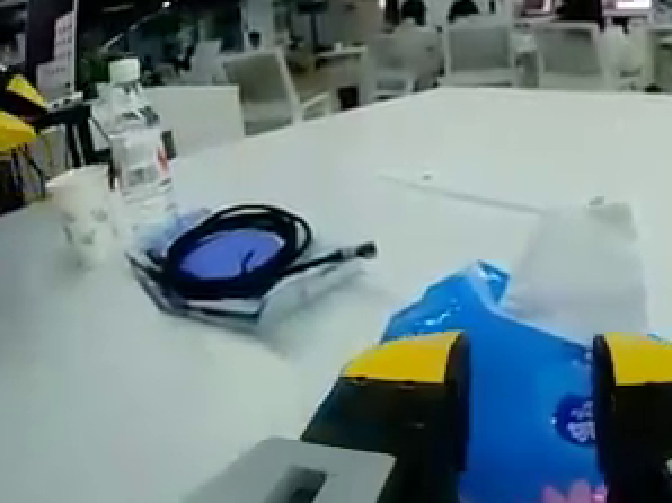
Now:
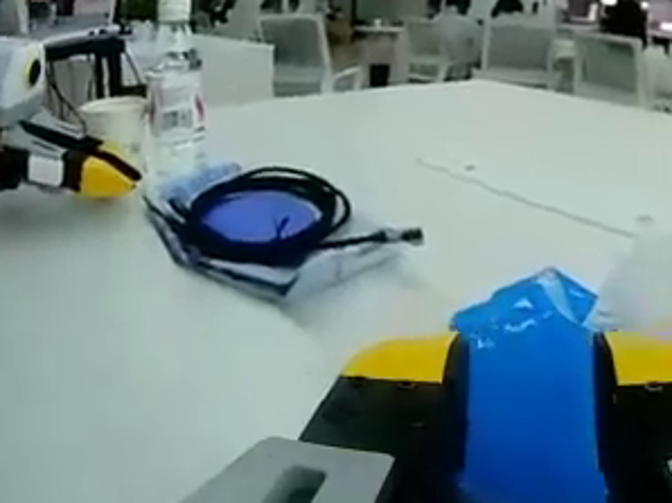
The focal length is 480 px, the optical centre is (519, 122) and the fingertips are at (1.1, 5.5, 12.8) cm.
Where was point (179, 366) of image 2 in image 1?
[168, 400]
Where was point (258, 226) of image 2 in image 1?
[227, 263]
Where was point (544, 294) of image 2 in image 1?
[471, 287]
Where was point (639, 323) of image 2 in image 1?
[547, 304]
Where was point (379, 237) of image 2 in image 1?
[337, 257]
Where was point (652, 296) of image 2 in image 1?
[559, 275]
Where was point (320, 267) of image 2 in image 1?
[285, 292]
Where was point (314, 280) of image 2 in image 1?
[281, 305]
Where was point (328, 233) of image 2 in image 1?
[292, 259]
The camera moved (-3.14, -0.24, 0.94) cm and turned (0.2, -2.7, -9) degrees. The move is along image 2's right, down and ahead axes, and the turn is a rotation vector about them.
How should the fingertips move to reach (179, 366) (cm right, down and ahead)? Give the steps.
Match in image 1: (168, 400)
Lens distortion: too large to triangulate
Estimated depth ≈ 17.5 cm
Right of the camera ≈ -17.4 cm
Down from the camera ≈ 12.5 cm
From the fingertips = (right, down, depth) - fingertips = (-17.4, 12.5, 17.5) - (1.1, 5.5, 12.8) = (-18.5, 7.0, 4.7) cm
Would the fingertips close on that exact spot? no
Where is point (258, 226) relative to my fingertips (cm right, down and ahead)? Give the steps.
Match in image 1: (227, 263)
Lens distortion: too large to triangulate
Estimated depth ≈ 30.3 cm
Right of the camera ≈ -18.8 cm
Down from the camera ≈ 7.5 cm
From the fingertips = (right, down, depth) - fingertips = (-18.8, 7.5, 30.3) - (1.1, 5.5, 12.8) = (-19.9, 2.0, 17.5) cm
Would the fingertips close on that exact spot? no
